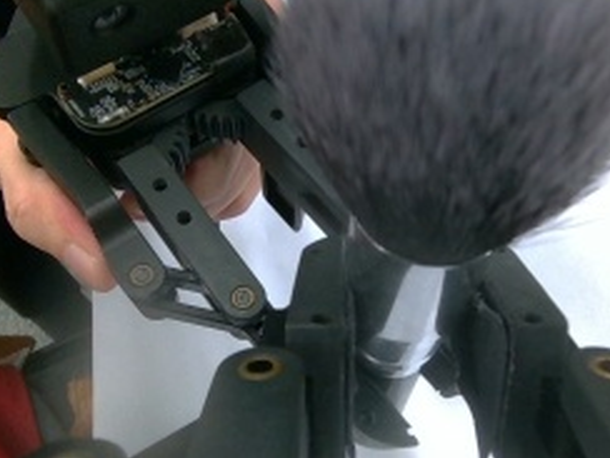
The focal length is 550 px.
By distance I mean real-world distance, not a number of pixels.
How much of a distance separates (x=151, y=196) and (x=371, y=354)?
2.69 inches

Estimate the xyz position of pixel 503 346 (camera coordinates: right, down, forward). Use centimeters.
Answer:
(2.8, 1.7, 7.4)

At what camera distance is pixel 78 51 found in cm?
12.9

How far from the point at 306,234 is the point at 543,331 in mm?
208

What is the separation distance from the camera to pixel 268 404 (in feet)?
0.200

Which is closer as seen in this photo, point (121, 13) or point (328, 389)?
point (328, 389)

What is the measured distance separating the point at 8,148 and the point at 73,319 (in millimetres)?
430

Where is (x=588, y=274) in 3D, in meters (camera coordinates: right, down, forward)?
(0.121, 0.019, 0.221)

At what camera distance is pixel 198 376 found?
0.827 ft

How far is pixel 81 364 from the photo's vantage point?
41.2 centimetres

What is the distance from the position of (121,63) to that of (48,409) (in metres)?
0.289

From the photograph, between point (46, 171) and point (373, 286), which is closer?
point (373, 286)

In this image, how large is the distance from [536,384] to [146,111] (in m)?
0.109

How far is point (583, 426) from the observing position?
0.060 m

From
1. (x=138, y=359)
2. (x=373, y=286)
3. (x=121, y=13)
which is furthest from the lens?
(x=138, y=359)

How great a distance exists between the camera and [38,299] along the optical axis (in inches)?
20.32

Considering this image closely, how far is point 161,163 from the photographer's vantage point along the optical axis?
0.137 m

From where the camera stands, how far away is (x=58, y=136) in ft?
0.441

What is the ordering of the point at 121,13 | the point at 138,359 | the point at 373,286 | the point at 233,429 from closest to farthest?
1. the point at 233,429
2. the point at 373,286
3. the point at 121,13
4. the point at 138,359

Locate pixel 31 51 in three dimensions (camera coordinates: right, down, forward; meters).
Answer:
(-0.068, -0.044, 0.143)

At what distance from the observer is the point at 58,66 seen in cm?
13.7

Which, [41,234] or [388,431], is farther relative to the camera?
[41,234]

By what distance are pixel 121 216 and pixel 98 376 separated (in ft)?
0.555
